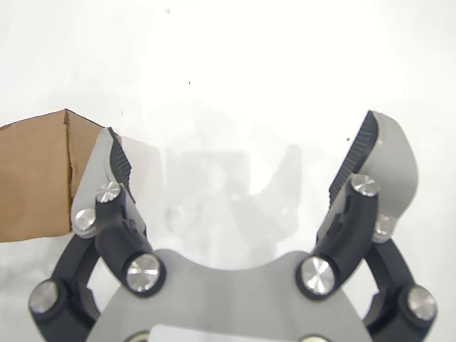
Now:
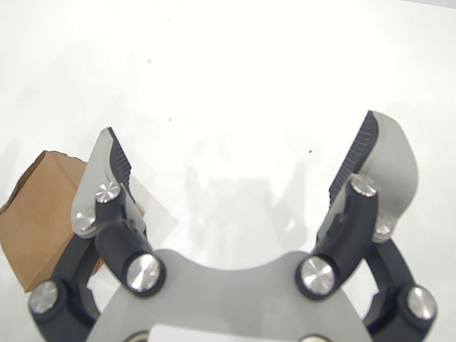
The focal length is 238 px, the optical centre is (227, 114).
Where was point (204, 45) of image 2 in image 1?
[236, 2]
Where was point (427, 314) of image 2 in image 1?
on the gripper
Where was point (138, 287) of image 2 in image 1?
on the gripper
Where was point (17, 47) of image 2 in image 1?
out of view
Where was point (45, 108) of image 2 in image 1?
[38, 51]
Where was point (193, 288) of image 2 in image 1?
on the gripper
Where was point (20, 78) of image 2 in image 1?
[10, 11]
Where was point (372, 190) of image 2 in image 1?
on the gripper
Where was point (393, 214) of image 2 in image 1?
on the gripper
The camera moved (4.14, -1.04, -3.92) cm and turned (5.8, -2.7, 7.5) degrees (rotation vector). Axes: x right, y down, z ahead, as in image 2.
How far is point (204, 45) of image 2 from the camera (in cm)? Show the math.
Same point in image 1: (236, 2)
Lens distortion: small
With the camera's turn undone = (236, 2) rotated by (-5.8, 2.7, -7.5) degrees = (234, 29)
Parallax in x = 234 - 204 = 30 px
Pixels from centre = 234 - 227 = 7 px
Depth = (focal length × move right - pixels from centre × move ahead) / parallax = (238 × 4.14 - 7 × (-3.92)) / 30 = (985.32 - (-27.44)) / 30 = 1012.76 / 30 = 33.8 cm
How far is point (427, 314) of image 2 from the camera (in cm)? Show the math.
Same point in image 1: it moves with the camera, so can't triangulate
Estimated depth ≈ 6.0 cm
